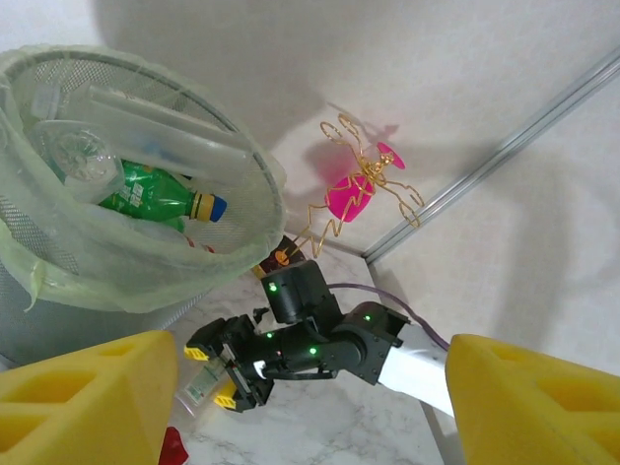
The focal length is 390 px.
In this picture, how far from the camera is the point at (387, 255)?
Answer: around 112.8 centimetres
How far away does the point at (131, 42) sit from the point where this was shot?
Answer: around 54.4 centimetres
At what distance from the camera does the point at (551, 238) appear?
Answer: around 81.5 centimetres
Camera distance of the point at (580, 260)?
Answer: around 76.5 centimetres
